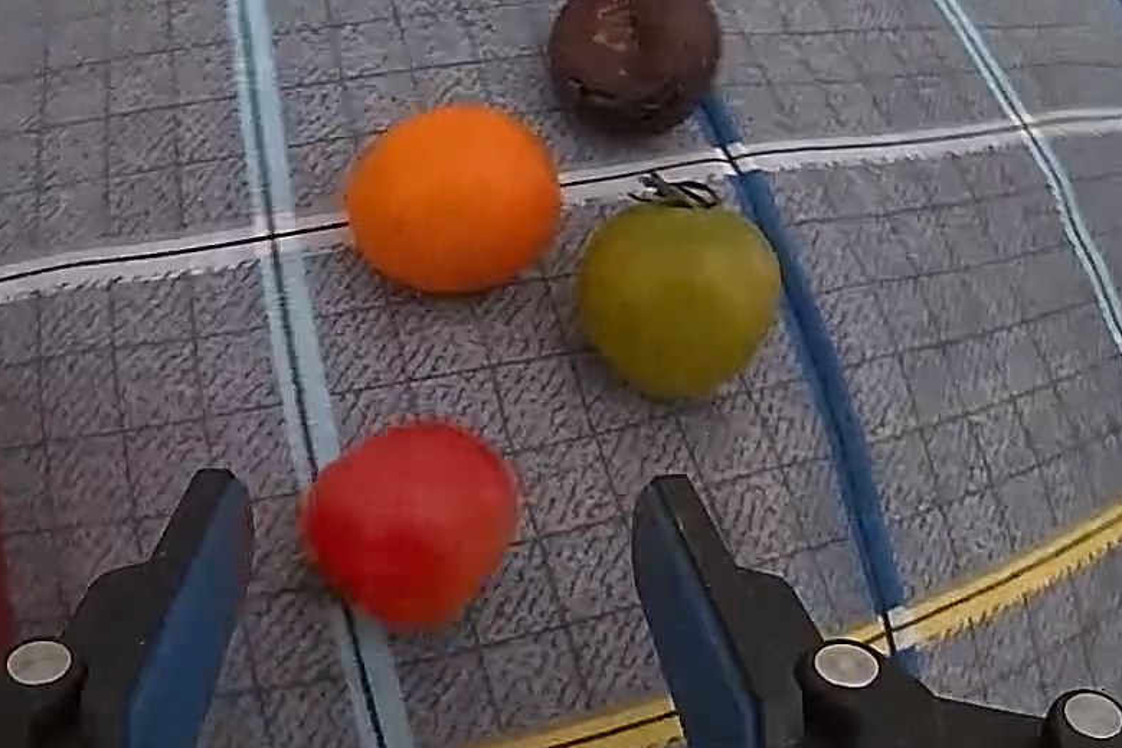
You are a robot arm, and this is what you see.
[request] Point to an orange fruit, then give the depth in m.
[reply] (452, 196), 0.155 m
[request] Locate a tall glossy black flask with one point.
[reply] There isn't a tall glossy black flask in this view.
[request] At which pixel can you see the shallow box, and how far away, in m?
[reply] I don't see the shallow box anywhere in the frame.
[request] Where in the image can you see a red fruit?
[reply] (409, 542)
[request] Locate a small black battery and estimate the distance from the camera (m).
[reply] I'd need a view that shows the small black battery, and this one doesn't.
